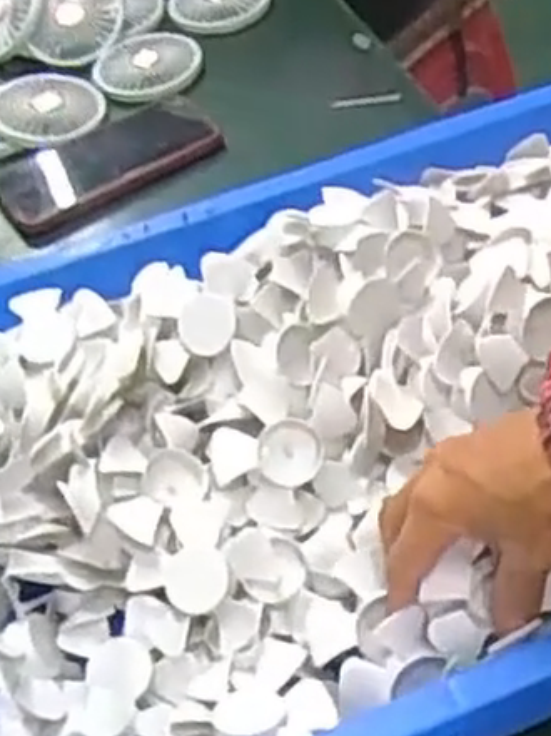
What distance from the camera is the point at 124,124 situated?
93.0 cm

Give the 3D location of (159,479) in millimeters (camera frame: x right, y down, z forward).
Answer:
(-57, 55, 605)

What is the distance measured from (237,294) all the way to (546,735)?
0.26m

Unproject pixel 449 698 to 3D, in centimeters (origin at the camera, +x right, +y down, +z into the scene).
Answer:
(7.0, 13.2, 48.2)

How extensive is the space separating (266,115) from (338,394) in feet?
1.34

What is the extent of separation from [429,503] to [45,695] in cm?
20.3

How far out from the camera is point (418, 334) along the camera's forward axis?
1.899 ft

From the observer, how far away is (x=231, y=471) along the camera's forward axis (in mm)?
588

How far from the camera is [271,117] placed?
0.93m

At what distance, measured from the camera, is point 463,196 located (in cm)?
72.0

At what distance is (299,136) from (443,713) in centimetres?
54.9

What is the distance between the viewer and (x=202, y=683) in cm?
55.0

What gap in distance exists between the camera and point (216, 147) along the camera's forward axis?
89.3 cm

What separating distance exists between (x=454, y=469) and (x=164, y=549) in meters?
0.17

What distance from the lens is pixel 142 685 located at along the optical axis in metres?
0.56

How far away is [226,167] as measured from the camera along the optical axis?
90.0 cm

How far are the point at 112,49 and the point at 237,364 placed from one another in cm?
49.5

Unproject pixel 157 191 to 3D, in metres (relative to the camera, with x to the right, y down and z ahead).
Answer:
(-0.084, -0.128, 0.879)
